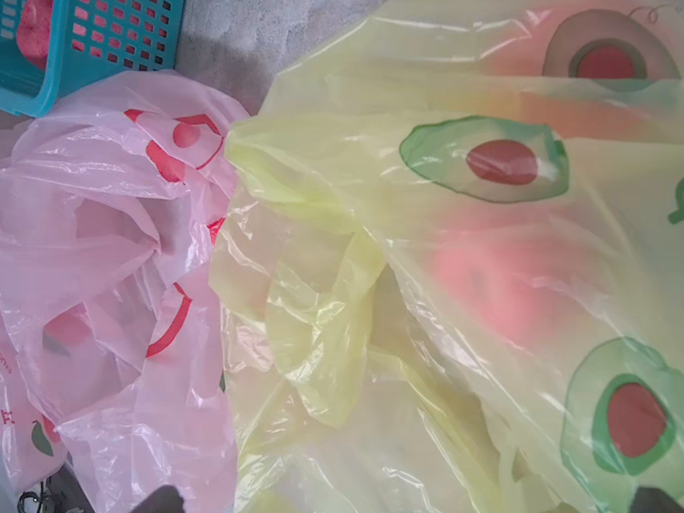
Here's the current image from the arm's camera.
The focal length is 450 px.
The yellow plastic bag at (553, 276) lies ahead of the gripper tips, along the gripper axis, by 0.051 m.
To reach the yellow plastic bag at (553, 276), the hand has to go right.
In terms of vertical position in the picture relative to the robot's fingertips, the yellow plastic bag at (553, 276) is further up.
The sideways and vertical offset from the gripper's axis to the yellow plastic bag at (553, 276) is 0.041 m to the right and 0.022 m up.
